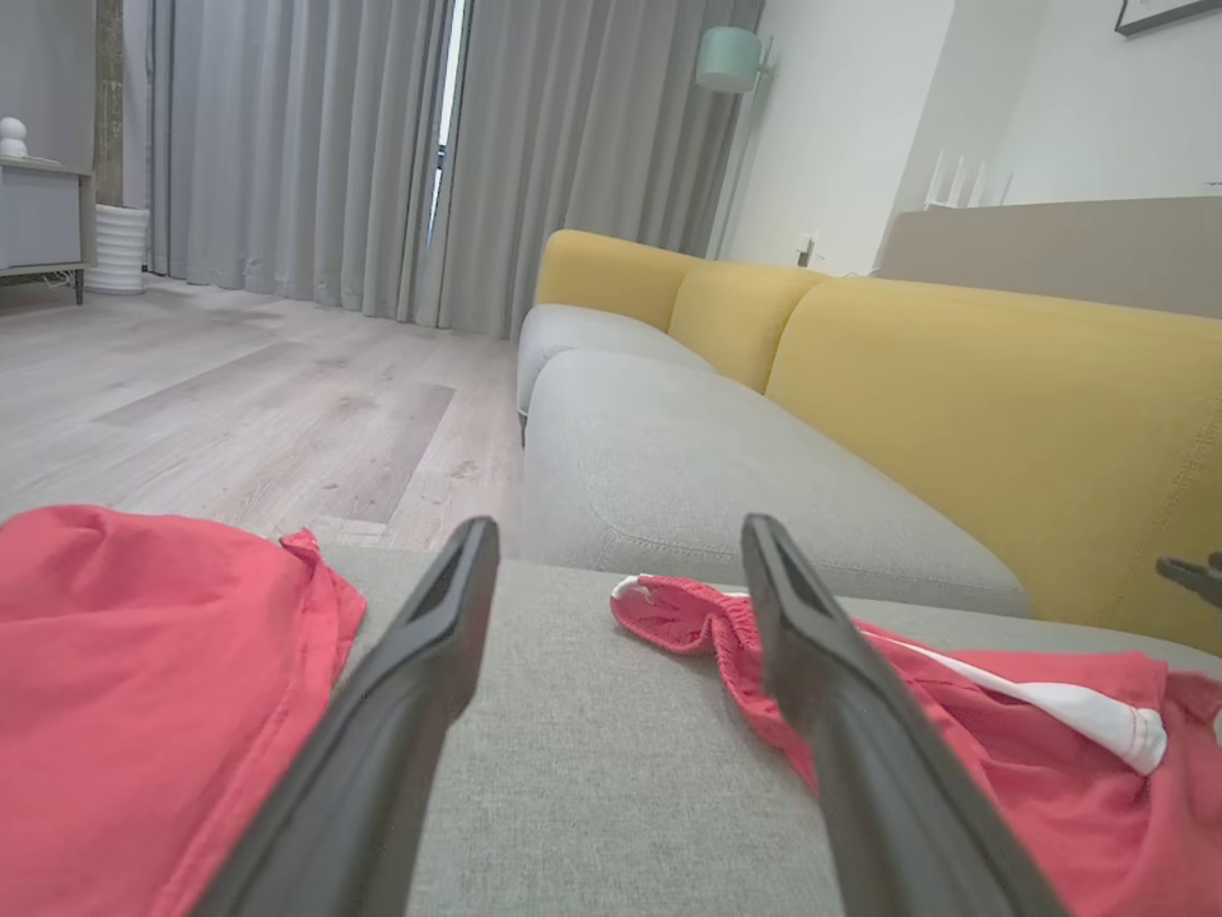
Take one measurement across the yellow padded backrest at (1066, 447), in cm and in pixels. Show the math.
Real size ~ 40.0 cm
Endpoints: (1030, 598), (1101, 306)
Size in the image = sqrt((1101 - 1030)**2 + (598 - 306)**2) = 301 px
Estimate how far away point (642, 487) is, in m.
0.699
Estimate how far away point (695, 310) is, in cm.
236.5
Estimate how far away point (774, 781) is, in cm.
27.0
